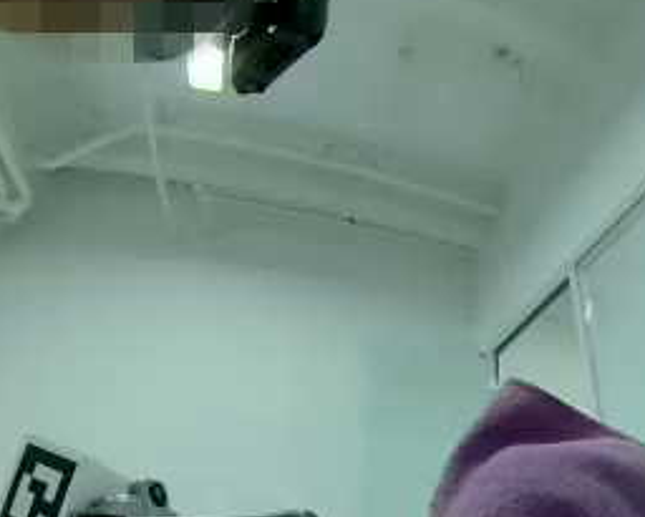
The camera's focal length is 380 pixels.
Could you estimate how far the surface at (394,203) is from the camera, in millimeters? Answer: 3027 millimeters
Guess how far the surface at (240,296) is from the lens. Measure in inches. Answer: 107 inches
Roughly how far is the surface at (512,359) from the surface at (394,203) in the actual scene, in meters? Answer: 1.52 meters
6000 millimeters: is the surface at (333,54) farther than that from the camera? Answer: No
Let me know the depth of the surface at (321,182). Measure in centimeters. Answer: 307 centimeters
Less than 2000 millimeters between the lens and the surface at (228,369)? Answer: No
